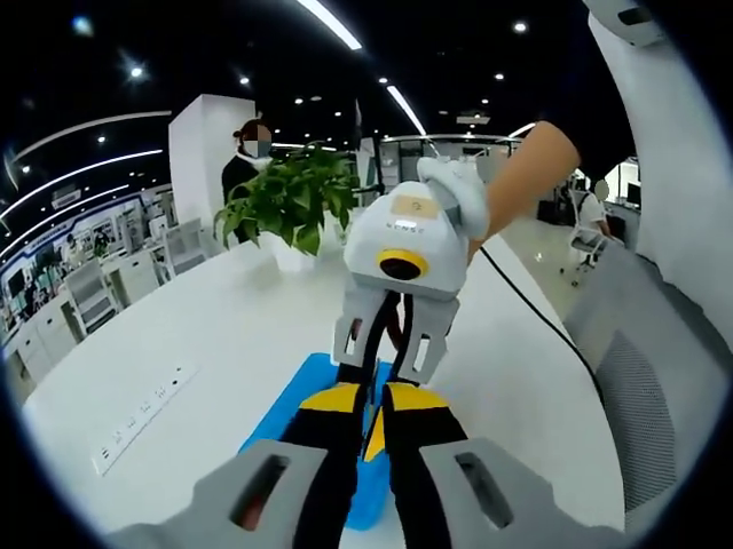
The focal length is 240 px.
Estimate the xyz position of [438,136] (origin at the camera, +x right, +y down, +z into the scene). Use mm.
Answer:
(1586, -3312, 4938)

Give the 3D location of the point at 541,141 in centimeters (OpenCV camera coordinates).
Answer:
(18.8, -14.9, 18.8)

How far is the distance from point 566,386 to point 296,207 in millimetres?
597

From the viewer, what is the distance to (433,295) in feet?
0.51

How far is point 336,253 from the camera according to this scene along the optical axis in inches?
29.89

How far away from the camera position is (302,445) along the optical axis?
0.185 ft

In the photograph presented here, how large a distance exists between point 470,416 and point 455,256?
18.9 centimetres

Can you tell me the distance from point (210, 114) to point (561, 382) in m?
3.75

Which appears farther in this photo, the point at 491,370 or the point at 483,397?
the point at 491,370

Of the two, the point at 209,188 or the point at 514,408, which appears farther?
the point at 209,188

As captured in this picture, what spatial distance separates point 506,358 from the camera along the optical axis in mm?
276

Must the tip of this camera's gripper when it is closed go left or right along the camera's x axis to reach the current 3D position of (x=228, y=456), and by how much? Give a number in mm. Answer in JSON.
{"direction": "left", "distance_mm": 154}

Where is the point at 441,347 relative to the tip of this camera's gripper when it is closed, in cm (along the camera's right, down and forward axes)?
(4.3, -1.1, 3.6)

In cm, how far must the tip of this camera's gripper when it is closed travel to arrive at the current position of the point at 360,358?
4.1

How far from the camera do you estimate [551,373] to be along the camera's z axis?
0.755 ft

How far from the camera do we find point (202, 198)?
2.46 metres

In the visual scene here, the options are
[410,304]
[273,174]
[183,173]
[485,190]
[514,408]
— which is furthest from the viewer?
[183,173]

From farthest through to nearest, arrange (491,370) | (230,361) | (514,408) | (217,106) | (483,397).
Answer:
1. (217,106)
2. (230,361)
3. (491,370)
4. (483,397)
5. (514,408)

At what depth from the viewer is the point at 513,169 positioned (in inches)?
8.05

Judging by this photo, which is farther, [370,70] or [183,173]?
[370,70]

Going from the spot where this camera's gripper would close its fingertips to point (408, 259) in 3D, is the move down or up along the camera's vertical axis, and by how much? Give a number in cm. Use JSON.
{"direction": "up", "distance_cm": 6.7}

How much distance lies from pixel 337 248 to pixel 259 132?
1021 millimetres

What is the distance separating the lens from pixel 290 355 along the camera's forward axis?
0.33 m

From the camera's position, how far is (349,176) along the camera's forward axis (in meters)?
0.60

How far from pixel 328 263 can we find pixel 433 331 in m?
0.55

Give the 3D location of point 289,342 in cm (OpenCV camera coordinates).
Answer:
(-13.1, 10.7, 36.0)

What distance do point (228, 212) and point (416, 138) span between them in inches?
221.82
